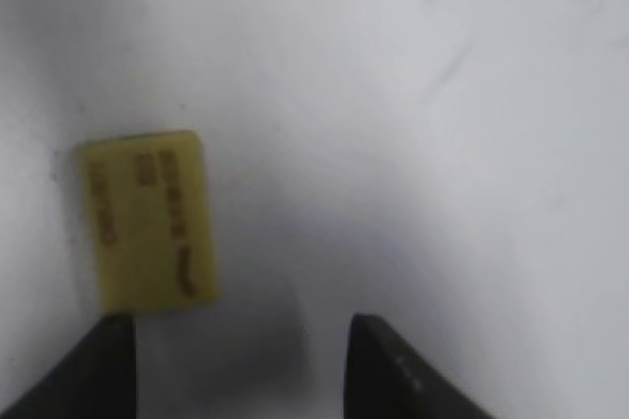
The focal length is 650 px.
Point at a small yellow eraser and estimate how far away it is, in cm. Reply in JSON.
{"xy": [144, 183], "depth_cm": 11.3}
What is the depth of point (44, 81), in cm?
11.3
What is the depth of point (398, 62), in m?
0.13
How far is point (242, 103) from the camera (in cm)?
12.1
